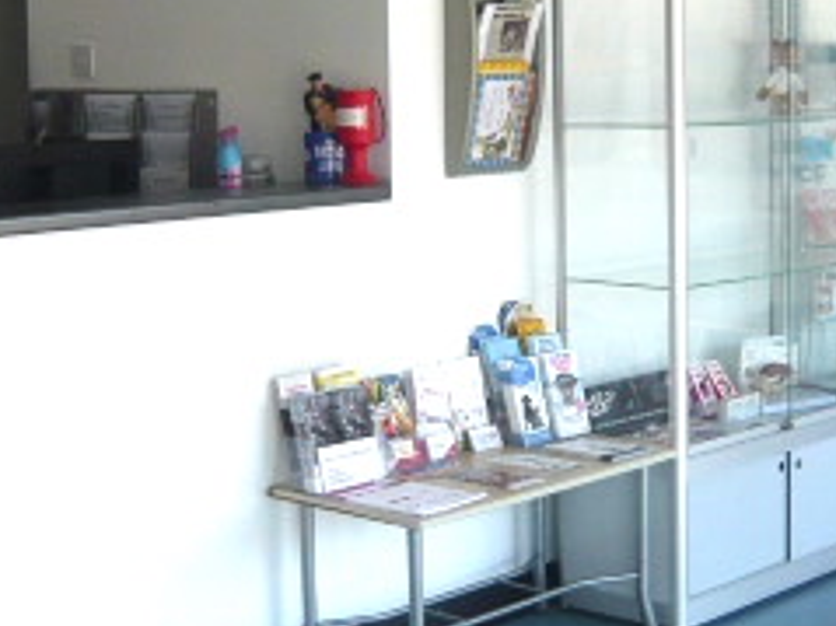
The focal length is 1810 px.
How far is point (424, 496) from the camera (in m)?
4.297
